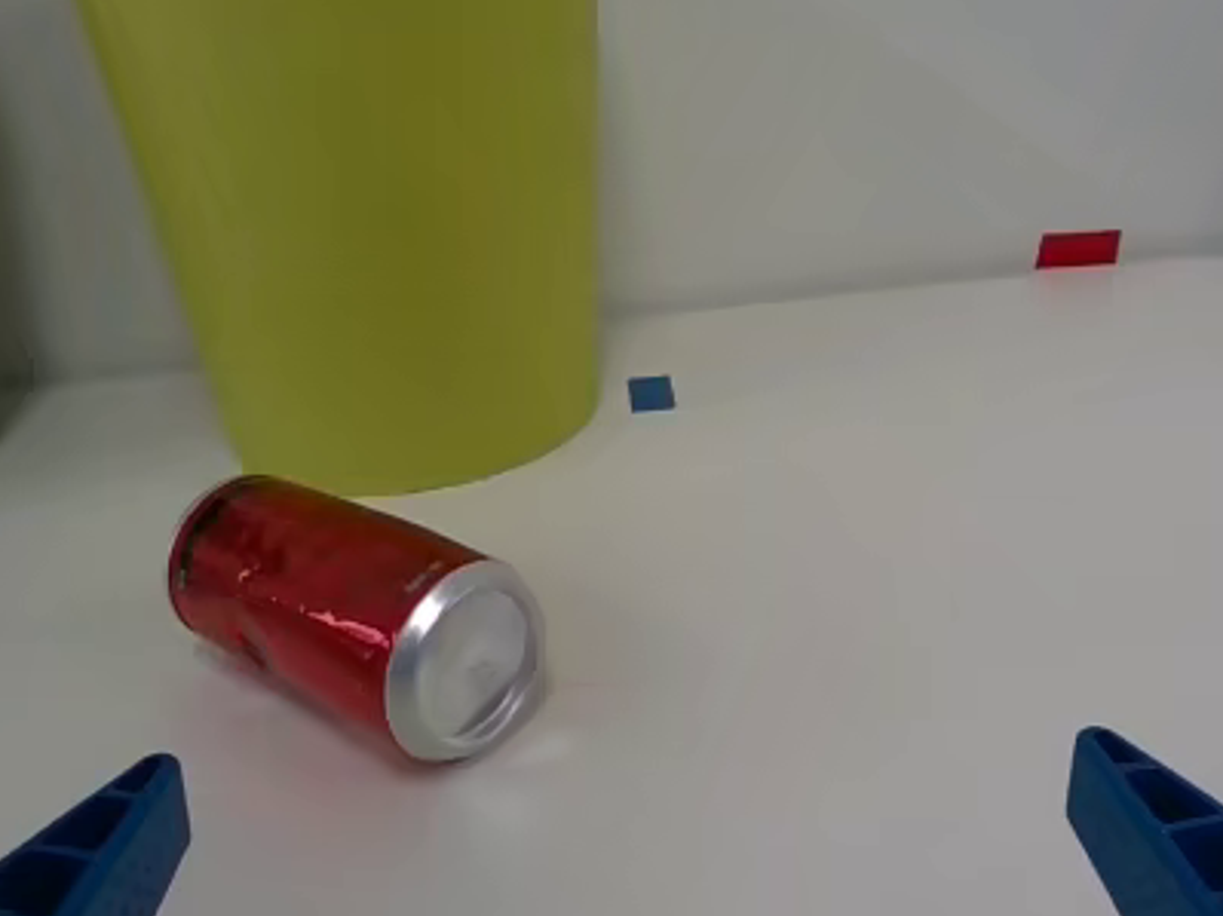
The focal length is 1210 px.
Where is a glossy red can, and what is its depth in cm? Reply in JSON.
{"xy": [360, 611], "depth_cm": 29.4}
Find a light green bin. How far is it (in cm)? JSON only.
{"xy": [357, 154], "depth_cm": 39.1}
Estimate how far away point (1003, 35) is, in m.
0.580
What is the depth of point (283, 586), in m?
0.310
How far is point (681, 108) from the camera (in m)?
0.579
